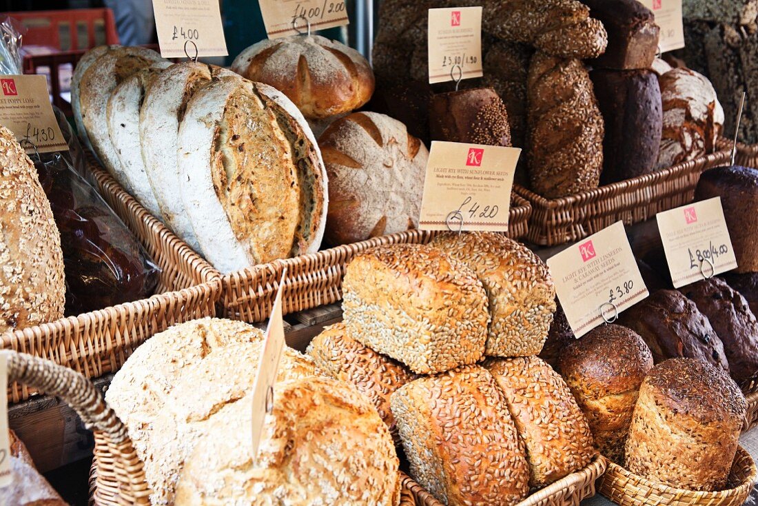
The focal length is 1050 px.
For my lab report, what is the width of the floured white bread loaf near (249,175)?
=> 6.5 inches.
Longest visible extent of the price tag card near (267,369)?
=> 6.3 inches.
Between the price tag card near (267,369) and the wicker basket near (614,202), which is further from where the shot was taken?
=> The wicker basket.
